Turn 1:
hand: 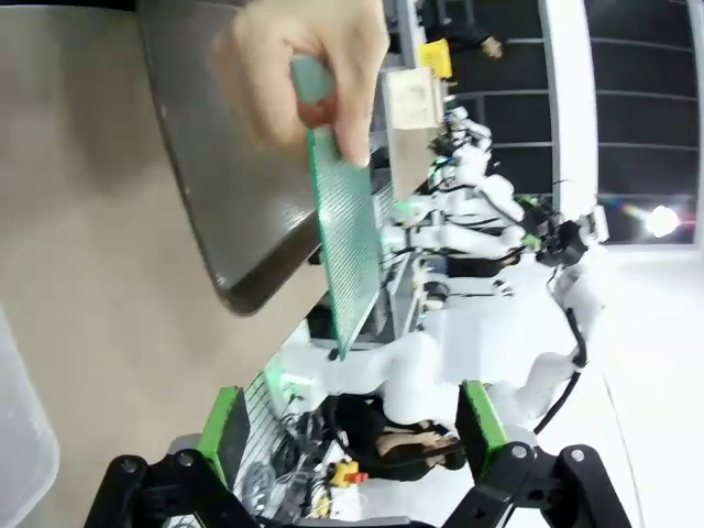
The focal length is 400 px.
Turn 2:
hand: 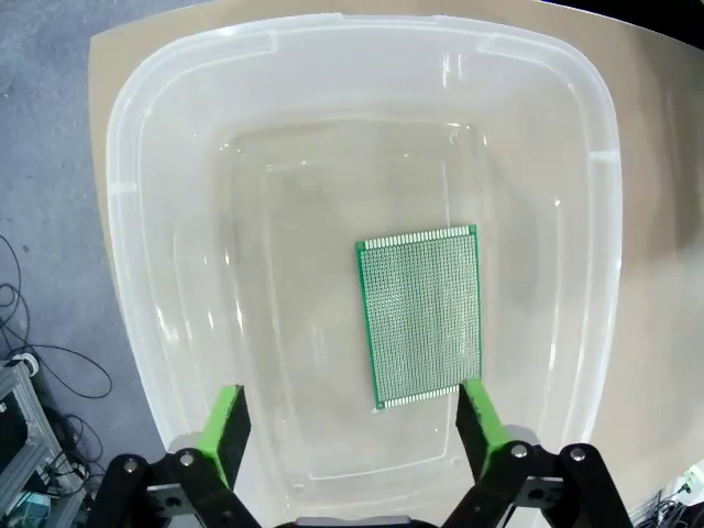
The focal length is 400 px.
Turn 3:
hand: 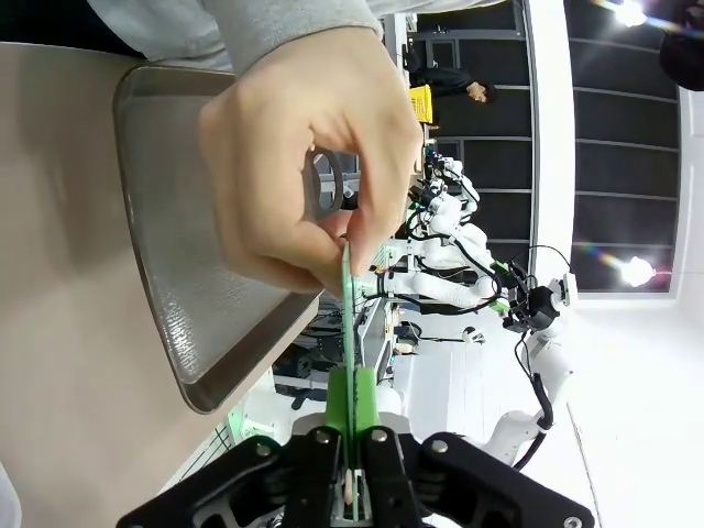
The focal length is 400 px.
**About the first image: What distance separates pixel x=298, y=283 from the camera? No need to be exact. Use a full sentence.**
The camera sees pixel x=298, y=283 at a depth of 842 mm.

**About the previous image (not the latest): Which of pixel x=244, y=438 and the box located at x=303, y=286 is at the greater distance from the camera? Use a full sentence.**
As for pixel x=244, y=438 and the box located at x=303, y=286, the farther away is the box located at x=303, y=286.

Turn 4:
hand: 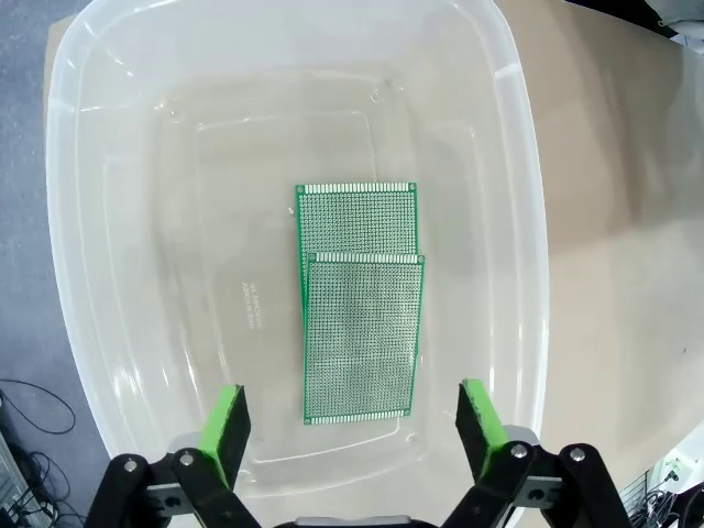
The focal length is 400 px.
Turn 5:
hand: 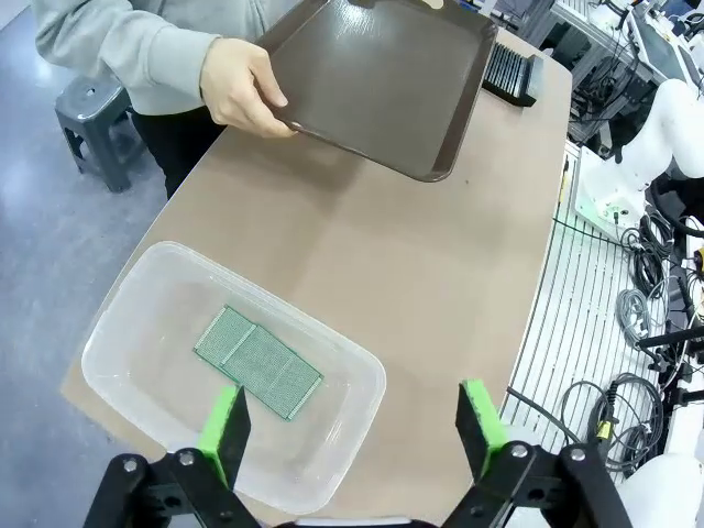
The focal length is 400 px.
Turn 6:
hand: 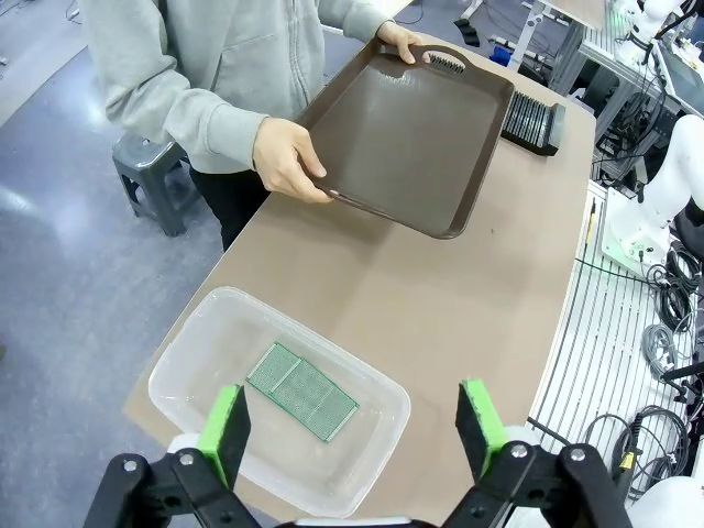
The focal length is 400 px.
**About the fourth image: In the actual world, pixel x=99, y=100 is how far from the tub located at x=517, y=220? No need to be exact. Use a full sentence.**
Measured point to point, pixel x=99, y=100 and the tub located at x=517, y=220 are 205 mm apart.

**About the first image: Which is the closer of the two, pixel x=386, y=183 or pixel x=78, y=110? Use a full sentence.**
Weighing pixel x=386, y=183 against pixel x=78, y=110 for camera distance, the nearer is pixel x=78, y=110.

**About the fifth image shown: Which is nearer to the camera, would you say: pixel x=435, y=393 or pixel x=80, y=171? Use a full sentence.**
Of the two, pixel x=435, y=393 and pixel x=80, y=171, the one nearest the camera is pixel x=435, y=393.

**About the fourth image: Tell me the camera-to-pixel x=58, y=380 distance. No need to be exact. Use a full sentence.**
From where the picture was taken, pixel x=58, y=380 is about 1001 mm away.

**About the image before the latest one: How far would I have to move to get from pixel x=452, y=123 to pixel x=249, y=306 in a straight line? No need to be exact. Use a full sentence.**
The Euclidean distance from pixel x=452, y=123 to pixel x=249, y=306 measures 360 mm.

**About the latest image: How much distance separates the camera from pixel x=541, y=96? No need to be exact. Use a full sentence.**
Measured from the camera, pixel x=541, y=96 is 929 mm away.

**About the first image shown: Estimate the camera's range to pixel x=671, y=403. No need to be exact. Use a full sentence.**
The estimated depth of pixel x=671, y=403 from the camera is 2500 mm.

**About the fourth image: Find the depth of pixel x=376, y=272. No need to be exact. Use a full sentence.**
Pixel x=376, y=272 has a depth from the camera of 257 mm.

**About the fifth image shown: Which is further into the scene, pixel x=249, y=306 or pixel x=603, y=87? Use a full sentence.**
Between pixel x=603, y=87 and pixel x=249, y=306, the one that lies farther from the camera is pixel x=603, y=87.

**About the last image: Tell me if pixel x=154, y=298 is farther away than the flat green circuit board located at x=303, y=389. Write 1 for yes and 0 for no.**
1

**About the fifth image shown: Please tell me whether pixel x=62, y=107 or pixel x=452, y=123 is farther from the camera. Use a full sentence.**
Of pixel x=62, y=107 and pixel x=452, y=123, the more remote from the camera is pixel x=62, y=107.

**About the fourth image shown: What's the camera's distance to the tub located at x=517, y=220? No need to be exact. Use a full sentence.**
In camera coordinates, the tub located at x=517, y=220 has a depth of 177 mm.

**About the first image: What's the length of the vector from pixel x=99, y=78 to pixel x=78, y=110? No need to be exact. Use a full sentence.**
In the real scene, pixel x=99, y=78 and pixel x=78, y=110 are separated by 50 mm, point to point.

